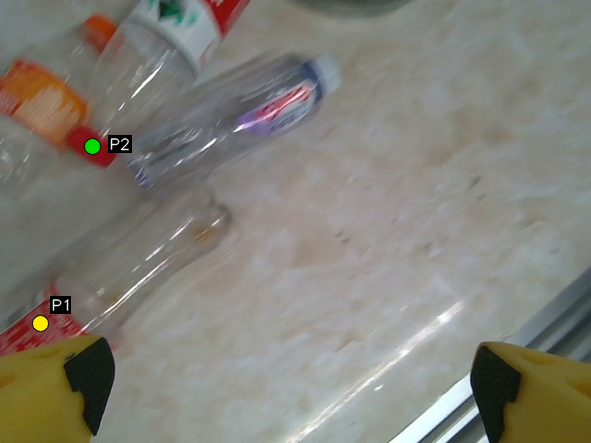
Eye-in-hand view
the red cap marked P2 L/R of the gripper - left
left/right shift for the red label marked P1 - 15.1 cm to the left
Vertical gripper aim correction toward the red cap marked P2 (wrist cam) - up
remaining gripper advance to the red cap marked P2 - 18.2 cm
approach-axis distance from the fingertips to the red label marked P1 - 9.8 cm
